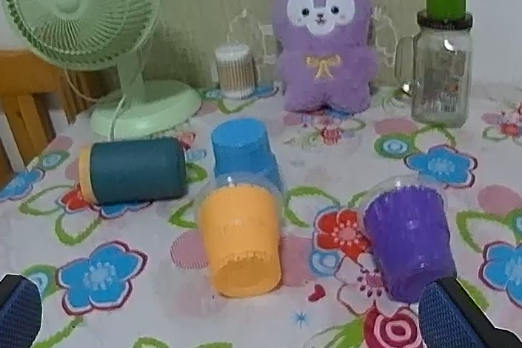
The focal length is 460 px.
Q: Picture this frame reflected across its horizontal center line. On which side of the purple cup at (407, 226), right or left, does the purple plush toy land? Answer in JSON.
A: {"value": "left"}
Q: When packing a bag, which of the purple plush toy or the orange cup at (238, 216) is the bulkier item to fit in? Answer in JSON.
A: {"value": "the purple plush toy"}
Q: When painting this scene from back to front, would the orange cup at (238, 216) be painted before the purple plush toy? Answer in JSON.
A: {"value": "no"}
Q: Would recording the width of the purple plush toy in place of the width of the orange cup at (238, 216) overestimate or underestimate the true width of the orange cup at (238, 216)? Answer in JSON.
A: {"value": "overestimate"}
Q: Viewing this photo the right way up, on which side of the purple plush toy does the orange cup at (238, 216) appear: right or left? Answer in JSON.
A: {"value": "left"}
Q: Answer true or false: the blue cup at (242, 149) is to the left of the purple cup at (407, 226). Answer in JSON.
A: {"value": "true"}
